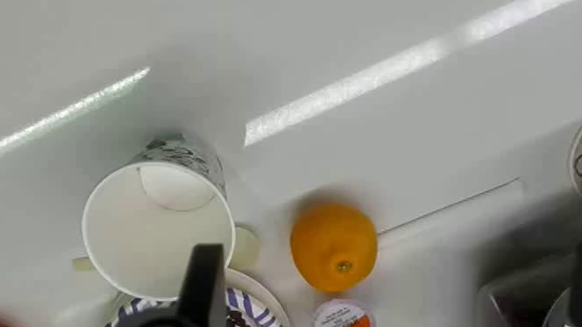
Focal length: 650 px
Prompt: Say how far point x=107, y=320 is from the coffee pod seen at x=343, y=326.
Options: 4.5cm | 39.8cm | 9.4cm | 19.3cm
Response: 19.3cm

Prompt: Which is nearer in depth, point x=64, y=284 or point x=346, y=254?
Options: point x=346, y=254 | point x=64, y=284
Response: point x=346, y=254

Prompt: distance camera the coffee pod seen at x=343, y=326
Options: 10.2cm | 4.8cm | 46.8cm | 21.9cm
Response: 46.8cm

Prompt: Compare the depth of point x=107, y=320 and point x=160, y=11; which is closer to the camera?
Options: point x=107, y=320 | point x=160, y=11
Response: point x=160, y=11

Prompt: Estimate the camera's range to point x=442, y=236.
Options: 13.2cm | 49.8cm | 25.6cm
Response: 49.8cm

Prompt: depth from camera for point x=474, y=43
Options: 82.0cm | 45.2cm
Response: 45.2cm

